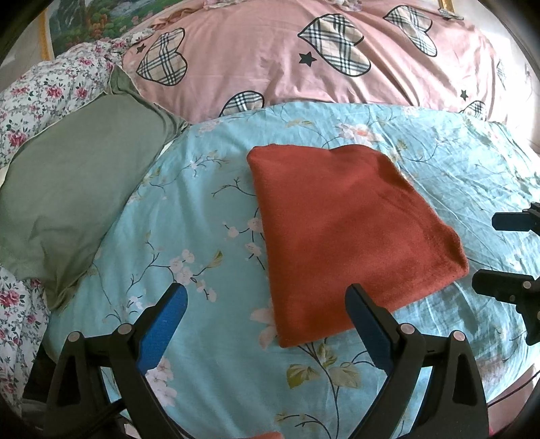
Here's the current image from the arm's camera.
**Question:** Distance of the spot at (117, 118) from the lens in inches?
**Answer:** 14.7

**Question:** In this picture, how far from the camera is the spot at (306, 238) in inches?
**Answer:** 8.0

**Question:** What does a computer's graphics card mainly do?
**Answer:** It mainly renders the images and video that are shown on the screen.

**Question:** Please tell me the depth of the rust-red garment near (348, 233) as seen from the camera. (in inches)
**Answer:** 8.0

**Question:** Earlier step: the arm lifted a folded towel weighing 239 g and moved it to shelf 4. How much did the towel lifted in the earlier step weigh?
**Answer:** The towel weighed 239 g.

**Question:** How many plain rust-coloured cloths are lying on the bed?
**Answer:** There is one rust-coloured cloth on the bed.

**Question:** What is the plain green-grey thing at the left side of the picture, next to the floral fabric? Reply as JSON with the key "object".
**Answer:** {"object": "green-grey cloth"}

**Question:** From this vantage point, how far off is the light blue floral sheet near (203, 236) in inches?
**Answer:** 11.6

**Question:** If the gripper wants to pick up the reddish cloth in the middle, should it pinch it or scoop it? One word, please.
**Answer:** Pinch

